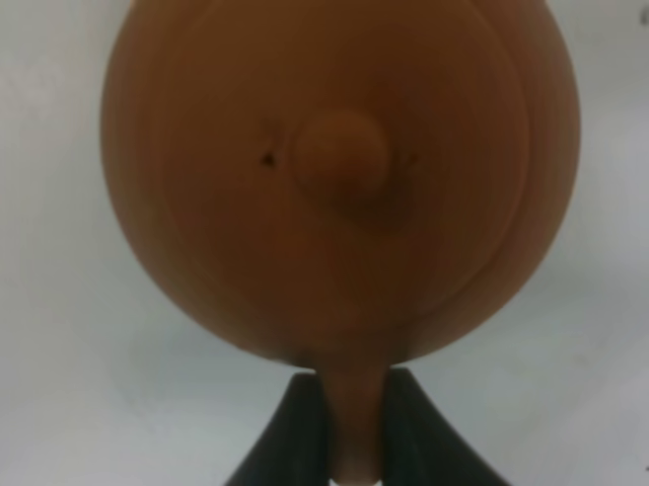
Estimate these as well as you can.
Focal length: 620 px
Pixel (292, 400) and pixel (182, 361): which one is nearer to the camera? Tell me briefly. Answer: Pixel (292, 400).
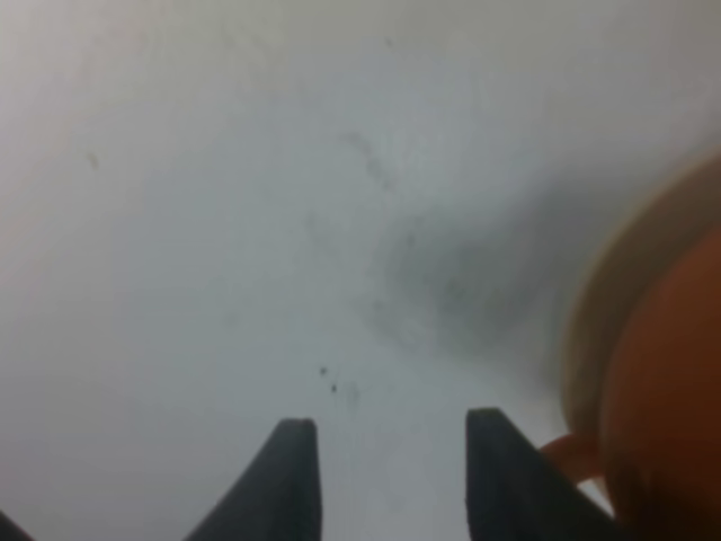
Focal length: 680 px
Pixel (452, 165) and pixel (213, 482): which one is nearer to the camera? Tell me briefly. Answer: Pixel (452, 165).
